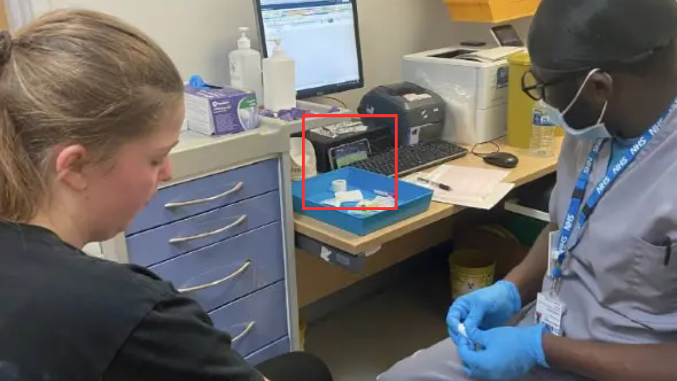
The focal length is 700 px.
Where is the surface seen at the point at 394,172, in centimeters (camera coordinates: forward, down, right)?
(203, -5, 16)

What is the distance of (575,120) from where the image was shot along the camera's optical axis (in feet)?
4.55

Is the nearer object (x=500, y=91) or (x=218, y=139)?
(x=218, y=139)

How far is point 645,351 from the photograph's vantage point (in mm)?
1275

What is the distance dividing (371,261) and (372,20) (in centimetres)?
92

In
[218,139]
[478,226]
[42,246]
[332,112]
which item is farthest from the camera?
[478,226]

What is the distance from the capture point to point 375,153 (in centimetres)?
219

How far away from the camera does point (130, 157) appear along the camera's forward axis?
0.86 metres

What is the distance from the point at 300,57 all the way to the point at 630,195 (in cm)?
117

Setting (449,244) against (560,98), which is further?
(449,244)

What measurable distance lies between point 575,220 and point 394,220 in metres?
0.46

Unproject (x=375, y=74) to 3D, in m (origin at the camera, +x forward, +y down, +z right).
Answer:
(2.60, -0.43, 0.14)

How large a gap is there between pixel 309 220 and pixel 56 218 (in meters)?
0.98

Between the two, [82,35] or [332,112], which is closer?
[82,35]

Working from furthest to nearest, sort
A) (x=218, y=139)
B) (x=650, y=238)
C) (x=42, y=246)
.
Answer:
(x=218, y=139) > (x=650, y=238) > (x=42, y=246)

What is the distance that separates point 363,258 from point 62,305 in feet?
3.24

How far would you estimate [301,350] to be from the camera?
2102 millimetres

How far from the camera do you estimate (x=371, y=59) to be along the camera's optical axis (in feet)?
8.43

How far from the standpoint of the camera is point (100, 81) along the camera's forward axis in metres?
0.82

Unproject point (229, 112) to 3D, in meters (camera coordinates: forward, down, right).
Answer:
(1.72, -0.19, -0.27)

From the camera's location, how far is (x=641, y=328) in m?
1.32

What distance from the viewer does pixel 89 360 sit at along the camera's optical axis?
76cm

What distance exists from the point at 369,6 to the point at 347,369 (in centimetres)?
128
